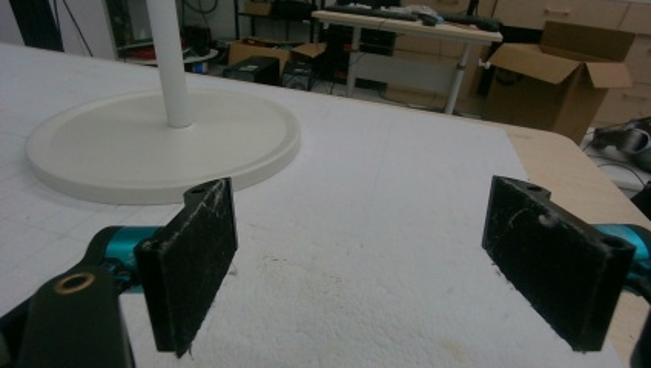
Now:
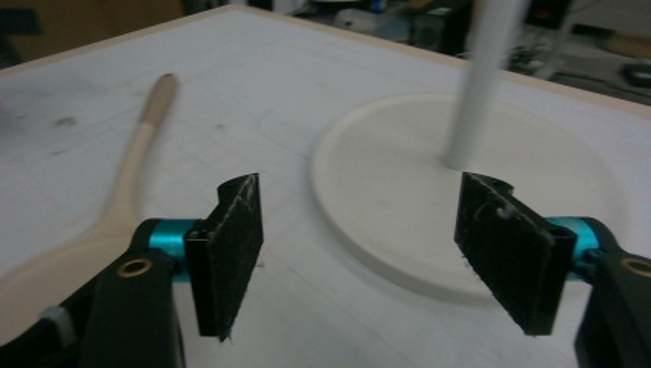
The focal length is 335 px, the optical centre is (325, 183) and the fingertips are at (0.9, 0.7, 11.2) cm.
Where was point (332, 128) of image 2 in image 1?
[64, 113]
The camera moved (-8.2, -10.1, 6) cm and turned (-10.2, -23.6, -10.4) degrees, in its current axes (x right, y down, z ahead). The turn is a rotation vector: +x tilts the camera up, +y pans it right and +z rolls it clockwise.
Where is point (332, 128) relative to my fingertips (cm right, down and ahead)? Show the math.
Same point in image 1: (64, 113)
Lens distortion: small
Corrected for the turn = (64, 113) rotated by (10.2, 23.6, 10.4) degrees = (249, 38)
Disparity in y = 38 - 128 = -90 px
Pixels from centre = 38 - 183 = -145 px
Depth = (focal length * move down - pixels from centre * move ahead) / disparity = (335 * (-10.1) - (-145) * 6) / (-90) = (-3383.5 - (-870)) / (-90) = -2513.5 / (-90) = 27.9 cm
Right of the camera = (x - centre x) * depth / focal length = (332 - 325) * 27.9 / 335 = 0.6 cm
Down from the camera = (y - centre y) * depth / focal length = (128 - 183) * 27.9 / 335 = -4.6 cm
Offset = (right, down, depth) - fingertips = (0.6, -4.6, 27.9) - (0.9, 0.7, 11.2) = (-0.3, -5.3, 16.7) cm
Between the fingers? no
